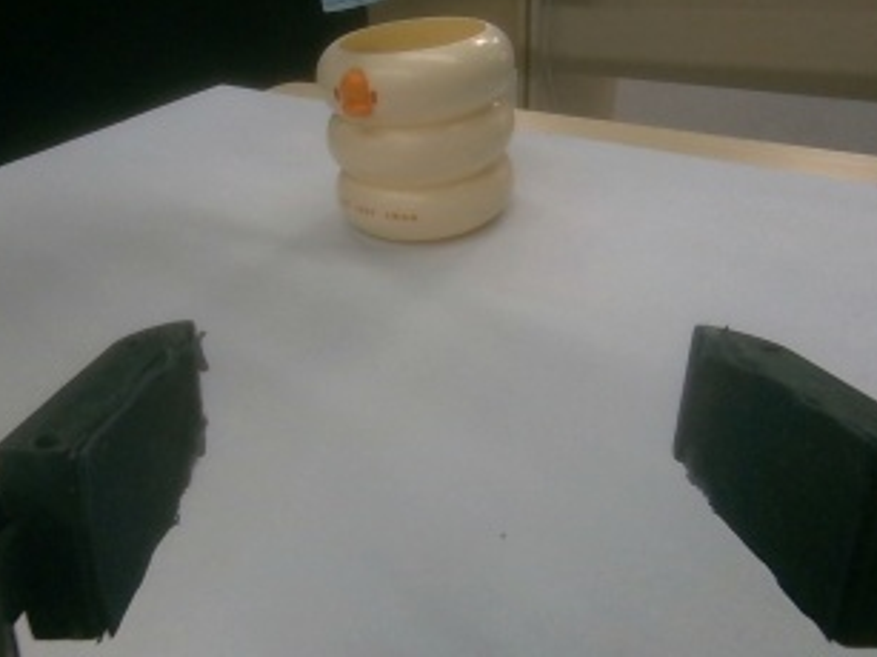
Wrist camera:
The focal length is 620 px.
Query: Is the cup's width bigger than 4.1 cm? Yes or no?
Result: Yes.
